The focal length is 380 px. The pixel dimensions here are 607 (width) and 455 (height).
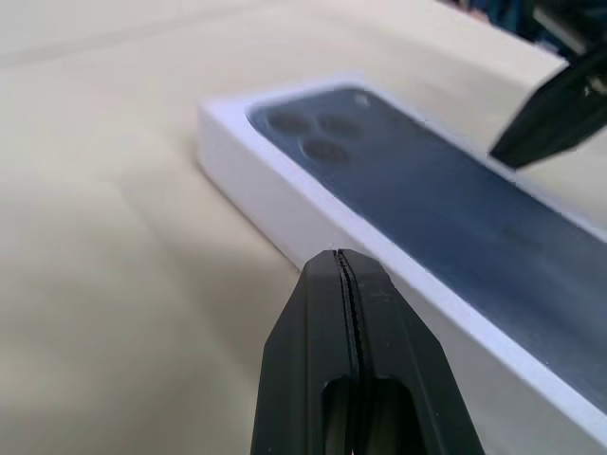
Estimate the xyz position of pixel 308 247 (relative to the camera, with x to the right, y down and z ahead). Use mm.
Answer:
(1, 5, 115)

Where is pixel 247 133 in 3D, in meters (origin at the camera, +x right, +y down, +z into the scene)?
(-0.019, -0.033, 0.123)

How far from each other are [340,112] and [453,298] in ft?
0.281

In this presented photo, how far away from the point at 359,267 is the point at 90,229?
0.090 metres

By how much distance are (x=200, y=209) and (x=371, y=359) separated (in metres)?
0.095

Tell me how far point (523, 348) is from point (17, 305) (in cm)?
13.0

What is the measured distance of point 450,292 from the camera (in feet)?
0.309

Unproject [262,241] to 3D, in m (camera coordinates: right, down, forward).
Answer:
(-0.015, 0.003, 0.133)

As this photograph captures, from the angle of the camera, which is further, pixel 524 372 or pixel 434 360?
pixel 524 372

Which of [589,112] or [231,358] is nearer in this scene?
[231,358]

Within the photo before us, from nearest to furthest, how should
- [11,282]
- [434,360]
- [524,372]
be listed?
[434,360], [524,372], [11,282]

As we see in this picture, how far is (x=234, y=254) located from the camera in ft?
0.417

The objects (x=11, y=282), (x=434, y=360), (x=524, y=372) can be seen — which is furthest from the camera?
(x=11, y=282)

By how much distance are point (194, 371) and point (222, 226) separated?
52mm

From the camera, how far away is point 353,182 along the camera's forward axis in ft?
0.388

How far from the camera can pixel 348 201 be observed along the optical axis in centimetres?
11.1

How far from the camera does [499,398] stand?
0.087m

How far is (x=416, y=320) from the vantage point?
69mm

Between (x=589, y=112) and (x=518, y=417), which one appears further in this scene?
(x=589, y=112)

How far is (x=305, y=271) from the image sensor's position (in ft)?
0.273

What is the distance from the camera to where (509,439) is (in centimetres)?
8.8

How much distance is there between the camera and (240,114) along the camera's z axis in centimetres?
13.0

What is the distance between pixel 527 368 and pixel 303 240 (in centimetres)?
6.6
